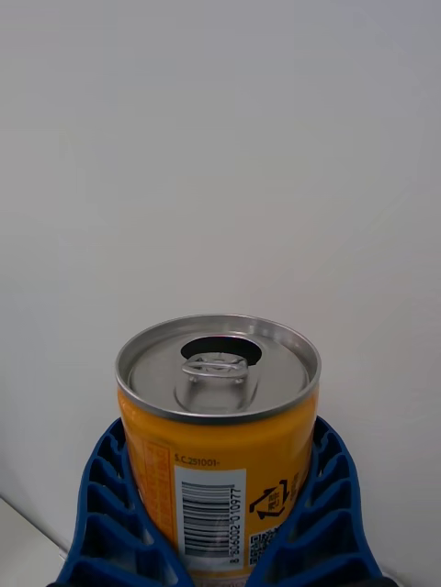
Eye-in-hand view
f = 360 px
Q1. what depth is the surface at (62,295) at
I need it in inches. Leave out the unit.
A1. 11.5

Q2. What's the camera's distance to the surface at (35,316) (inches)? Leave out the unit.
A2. 13.3

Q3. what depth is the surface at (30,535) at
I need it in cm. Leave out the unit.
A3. 54.3

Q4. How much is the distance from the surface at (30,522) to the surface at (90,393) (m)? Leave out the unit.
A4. 0.409

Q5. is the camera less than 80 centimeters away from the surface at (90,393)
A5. Yes.

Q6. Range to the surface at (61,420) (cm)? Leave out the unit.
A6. 39.6

